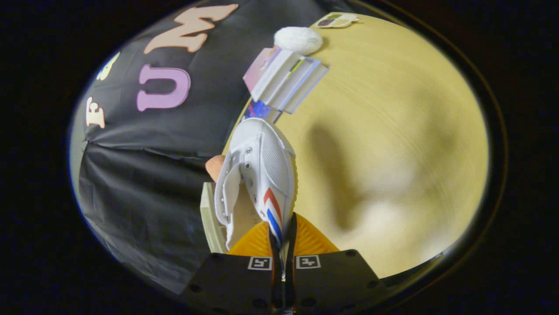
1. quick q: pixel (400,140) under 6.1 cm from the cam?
no
